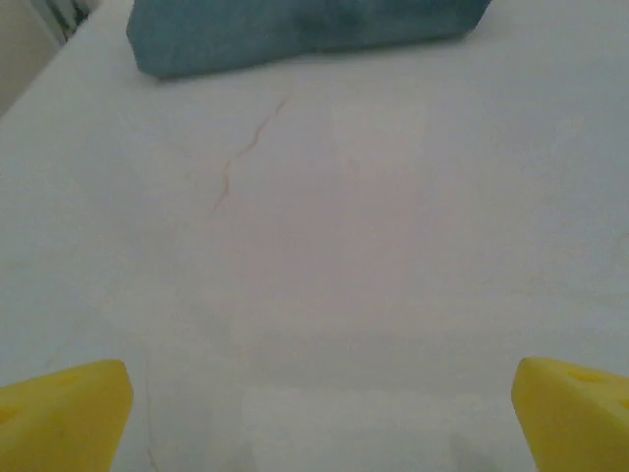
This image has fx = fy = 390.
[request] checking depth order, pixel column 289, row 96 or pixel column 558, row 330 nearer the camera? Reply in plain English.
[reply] Of pixel column 289, row 96 and pixel column 558, row 330, the shallower in depth is pixel column 558, row 330.
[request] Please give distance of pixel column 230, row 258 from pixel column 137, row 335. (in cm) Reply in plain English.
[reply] The distance of pixel column 230, row 258 from pixel column 137, row 335 is about 5.0 centimetres.
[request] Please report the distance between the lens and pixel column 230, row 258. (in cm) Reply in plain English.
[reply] Pixel column 230, row 258 appears at a camera distance of 17.8 centimetres.
